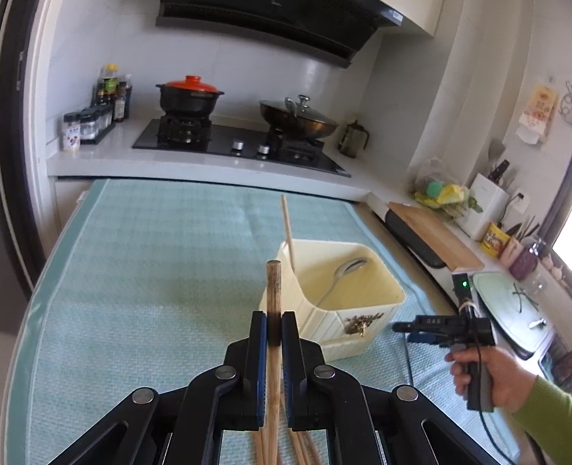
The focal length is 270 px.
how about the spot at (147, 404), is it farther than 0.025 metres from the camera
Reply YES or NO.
YES

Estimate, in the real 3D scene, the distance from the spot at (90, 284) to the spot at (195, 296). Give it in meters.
roughly 0.176 metres

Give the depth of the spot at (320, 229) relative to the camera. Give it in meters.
roughly 0.689 metres

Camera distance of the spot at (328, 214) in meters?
roughly 0.771 metres

